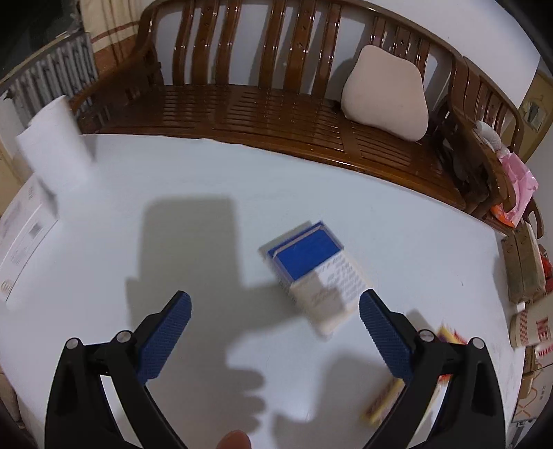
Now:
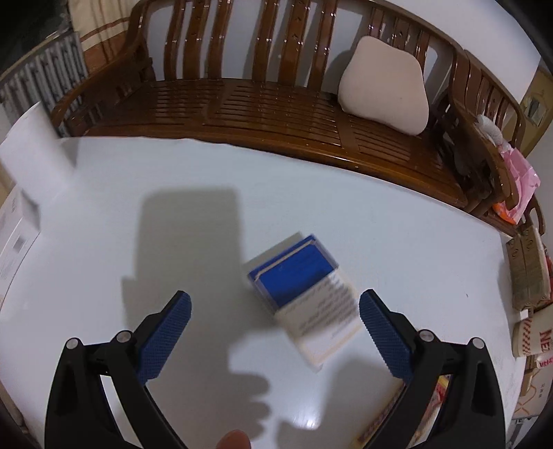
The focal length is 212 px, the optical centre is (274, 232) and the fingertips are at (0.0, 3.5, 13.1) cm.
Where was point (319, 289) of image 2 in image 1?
[328, 266]
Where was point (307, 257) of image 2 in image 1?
[317, 239]
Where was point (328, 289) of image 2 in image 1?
[336, 266]
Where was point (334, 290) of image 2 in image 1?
[340, 267]
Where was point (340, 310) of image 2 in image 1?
[347, 284]
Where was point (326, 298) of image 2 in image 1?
[334, 273]
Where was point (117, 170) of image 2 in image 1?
[136, 164]
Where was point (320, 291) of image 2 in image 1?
[329, 268]
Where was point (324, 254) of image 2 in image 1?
[331, 237]
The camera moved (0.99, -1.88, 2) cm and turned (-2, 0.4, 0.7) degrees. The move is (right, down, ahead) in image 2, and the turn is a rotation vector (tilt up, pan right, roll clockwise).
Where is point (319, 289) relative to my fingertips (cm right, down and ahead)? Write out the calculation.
Match in image 1: (328, 266)
Lens distortion: small
With the camera's turn undone = (328, 266) rotated by (2, -0.4, -0.7) degrees = (327, 258)
Disparity in y = 258 − 289 = -31 px
Pixels from centre = 258 − 232 = 26 px
Depth = (focal length × move down − pixels from centre × move ahead) / disparity = (212 × (-1.88) − 26 × 2) / (-31) = (-398.56 − 52) / (-31) = -450.56 / (-31) = 14.5 cm
Right of the camera ≈ 3.2 cm
Down from the camera ≈ 4.0 cm
From the fingertips = (right, down, depth) − fingertips = (3.2, 4.0, 14.5) − (0.0, 3.5, 13.1) = (3.2, 0.5, 1.4) cm
Is that point where the fingertips would close? maybe
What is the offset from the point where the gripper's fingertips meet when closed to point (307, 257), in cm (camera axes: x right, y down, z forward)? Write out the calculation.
Match in image 1: (317, 239)
Lens distortion: small
With the camera's turn undone = (317, 239) rotated by (2, -0.4, -0.7) degrees = (315, 231)
Disparity in y = 231 − 257 = -26 px
Pixels from centre = 231 − 232 = -1 px
Depth = (focal length × move down − pixels from centre × move ahead) / disparity = (212 × (-1.88) − (-1) × 2) / (-26) = (-398.56 − (-2)) / (-26) = -396.56 / (-26) = 15.3 cm
Right of the camera = (x − centre x) × depth / focal length = (307 − 274) × 15.3 / 212 = 2.4 cm
Down from the camera = (y − centre y) × depth / focal length = (257 − 232) × 15.3 / 212 = 1.8 cm
From the fingertips = (right, down, depth) − fingertips = (2.4, 1.8, 15.3) − (0.0, 3.5, 13.1) = (2.4, -1.7, 2.2) cm
Is that point where the fingertips would close? no
